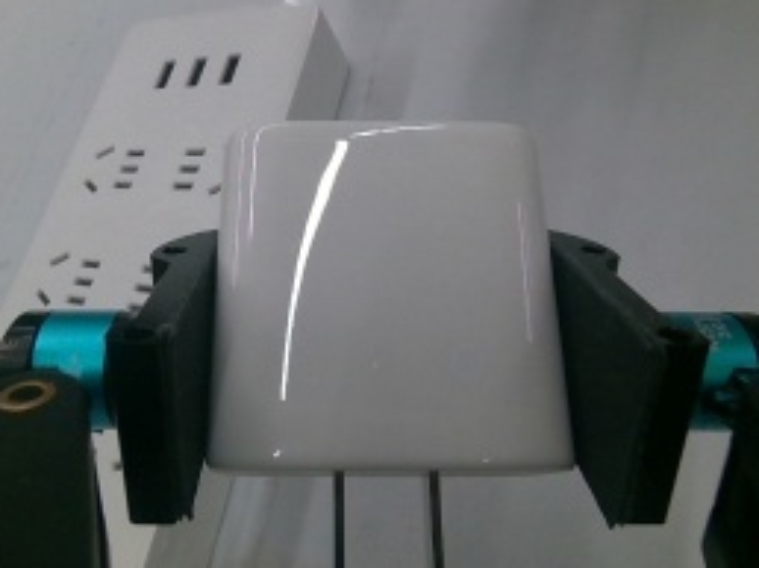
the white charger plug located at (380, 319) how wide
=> I'd put it at 4.1 cm.
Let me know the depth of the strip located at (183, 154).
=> About 21.1 cm from the camera.
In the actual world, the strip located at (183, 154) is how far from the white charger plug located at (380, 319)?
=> Around 15.1 cm, point to point.
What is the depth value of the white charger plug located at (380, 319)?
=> Roughly 7.6 cm from the viewpoint.
